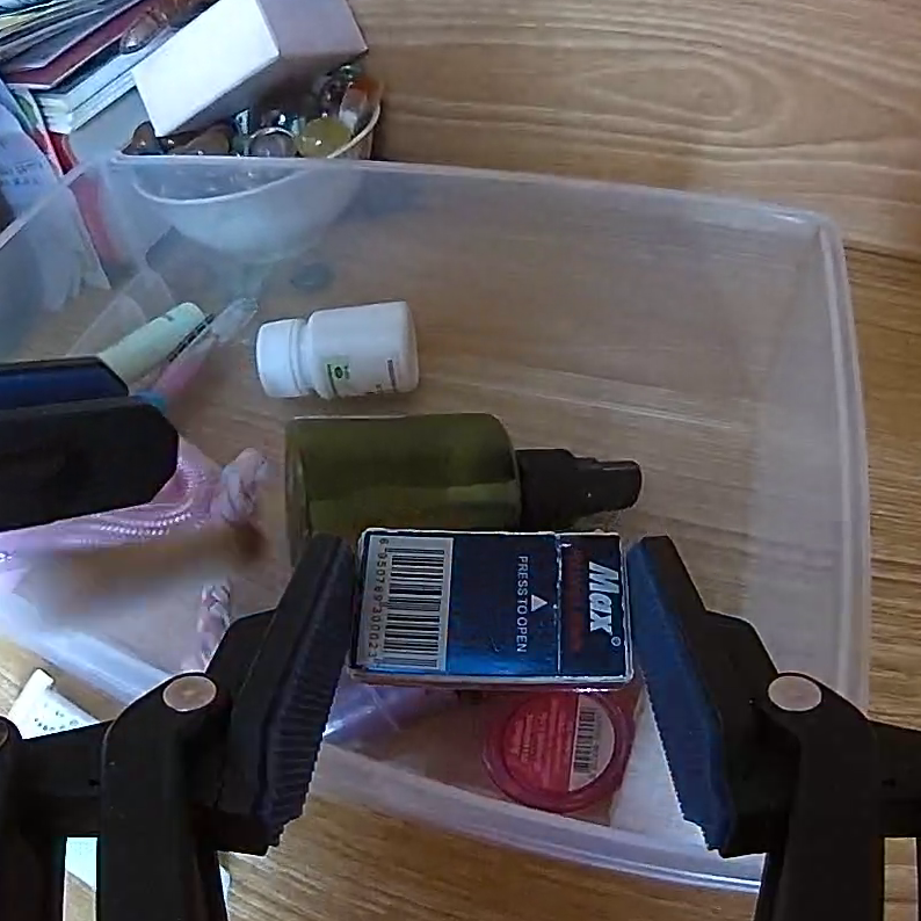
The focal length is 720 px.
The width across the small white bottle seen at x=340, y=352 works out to 2.8 centimeters.
